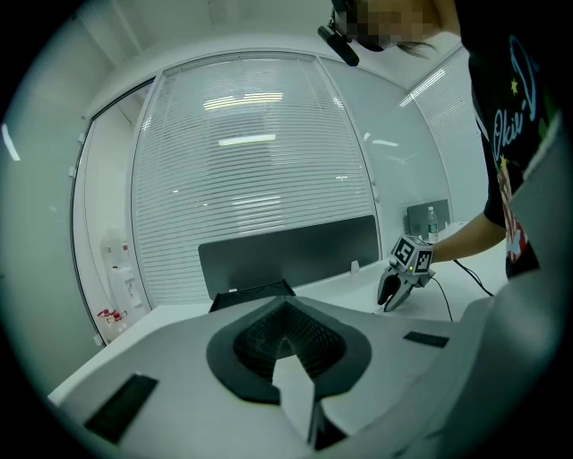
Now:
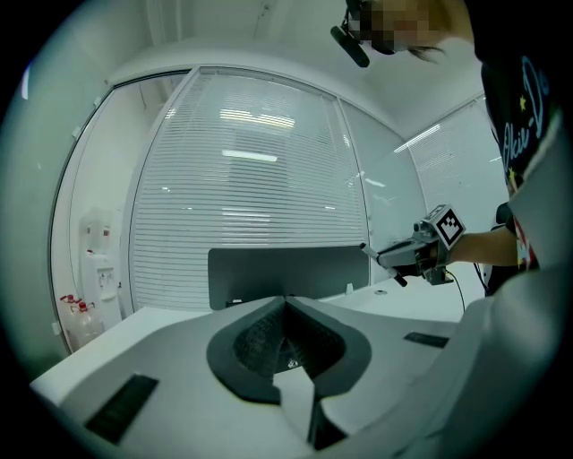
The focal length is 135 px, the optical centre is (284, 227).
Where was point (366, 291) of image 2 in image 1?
[375, 268]
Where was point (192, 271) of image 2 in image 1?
[195, 267]
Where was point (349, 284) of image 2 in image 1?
[354, 262]
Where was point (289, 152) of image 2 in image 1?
[270, 127]
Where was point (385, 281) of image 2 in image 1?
hidden
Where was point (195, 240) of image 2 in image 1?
[192, 239]
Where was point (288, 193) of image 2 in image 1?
[274, 172]
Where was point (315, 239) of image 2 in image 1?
[312, 217]
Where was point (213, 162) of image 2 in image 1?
[194, 160]
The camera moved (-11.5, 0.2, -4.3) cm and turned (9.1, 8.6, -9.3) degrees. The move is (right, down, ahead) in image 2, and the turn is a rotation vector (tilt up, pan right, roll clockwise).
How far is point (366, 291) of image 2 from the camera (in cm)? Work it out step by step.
In image 1: (375, 268)
Lens distortion: too large to triangulate
Depth by eye ≈ 60.8 cm
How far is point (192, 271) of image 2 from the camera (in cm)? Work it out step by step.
In image 1: (195, 267)
Lens distortion: too large to triangulate
Depth by eye ≈ 45.0 cm
